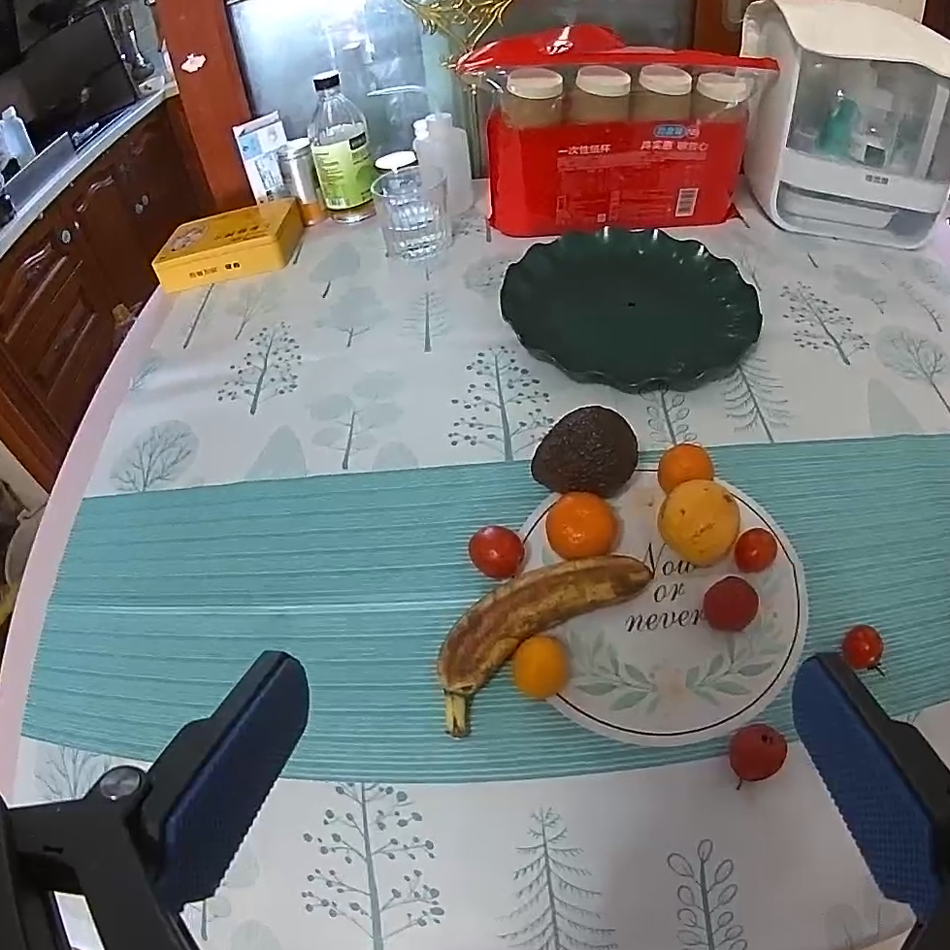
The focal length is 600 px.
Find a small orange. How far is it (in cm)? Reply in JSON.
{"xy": [541, 664], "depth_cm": 32.7}
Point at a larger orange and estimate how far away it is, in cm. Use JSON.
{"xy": [580, 526], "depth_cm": 37.1}
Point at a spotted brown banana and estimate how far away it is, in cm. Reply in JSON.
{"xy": [535, 610], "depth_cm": 34.3}
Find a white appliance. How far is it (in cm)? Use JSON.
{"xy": [860, 123], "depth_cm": 51.9}
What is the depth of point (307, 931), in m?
0.252
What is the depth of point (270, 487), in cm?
43.6
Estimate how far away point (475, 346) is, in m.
0.521
